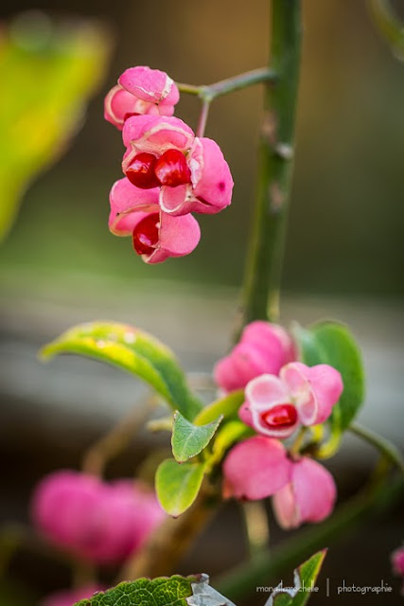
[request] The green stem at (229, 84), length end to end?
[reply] 0.5 inches
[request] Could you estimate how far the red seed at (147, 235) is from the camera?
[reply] 6.9 inches
